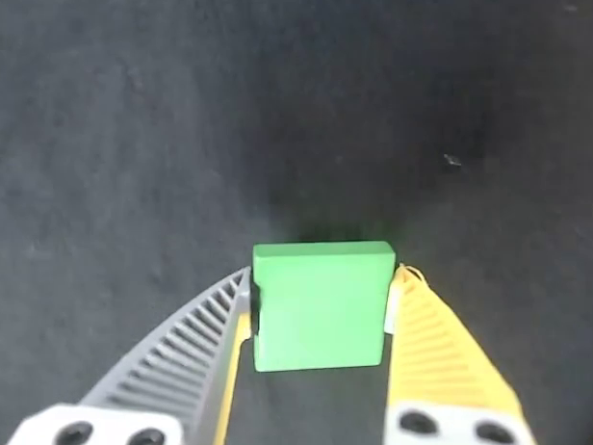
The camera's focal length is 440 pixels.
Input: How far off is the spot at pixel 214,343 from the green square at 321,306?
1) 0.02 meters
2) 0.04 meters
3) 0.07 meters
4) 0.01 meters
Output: 2) 0.04 meters
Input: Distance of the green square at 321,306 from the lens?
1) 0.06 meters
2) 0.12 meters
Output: 2) 0.12 meters
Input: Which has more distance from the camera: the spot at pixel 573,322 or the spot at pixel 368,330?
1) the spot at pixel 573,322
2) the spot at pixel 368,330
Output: 1) the spot at pixel 573,322
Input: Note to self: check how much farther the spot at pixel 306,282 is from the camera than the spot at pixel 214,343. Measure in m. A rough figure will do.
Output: 0.02 meters
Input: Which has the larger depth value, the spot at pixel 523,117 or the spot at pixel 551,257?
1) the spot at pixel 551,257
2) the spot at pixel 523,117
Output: 1) the spot at pixel 551,257
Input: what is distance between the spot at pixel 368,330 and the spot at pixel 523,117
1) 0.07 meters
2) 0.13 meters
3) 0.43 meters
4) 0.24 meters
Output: 1) 0.07 meters
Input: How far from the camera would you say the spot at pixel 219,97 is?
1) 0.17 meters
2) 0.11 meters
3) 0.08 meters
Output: 2) 0.11 meters
